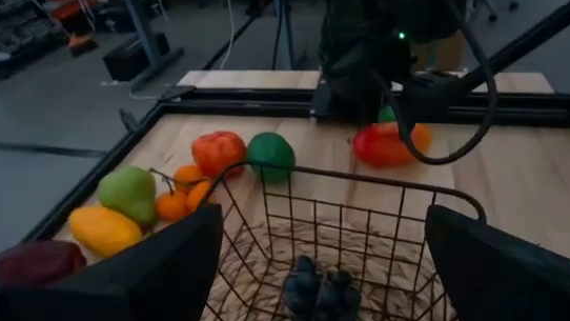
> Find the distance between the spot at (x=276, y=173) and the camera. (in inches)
18.9 inches
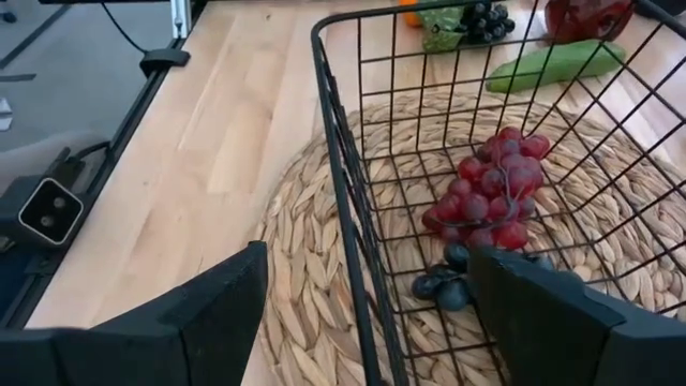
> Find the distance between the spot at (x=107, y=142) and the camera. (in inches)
14.2 inches
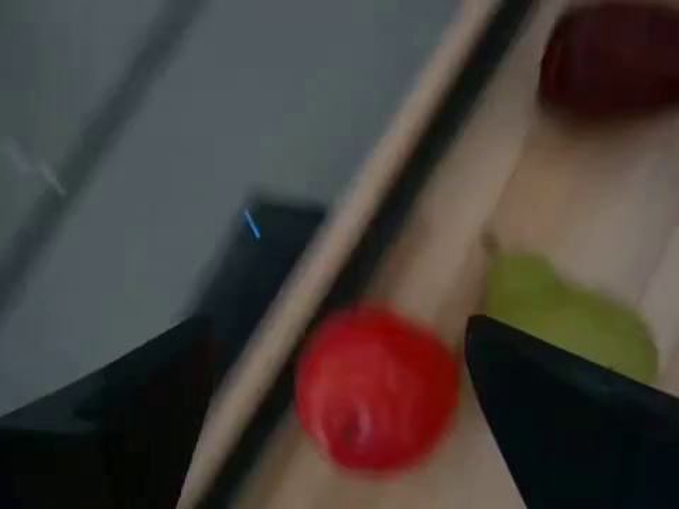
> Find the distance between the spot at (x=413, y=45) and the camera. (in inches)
48.5 inches
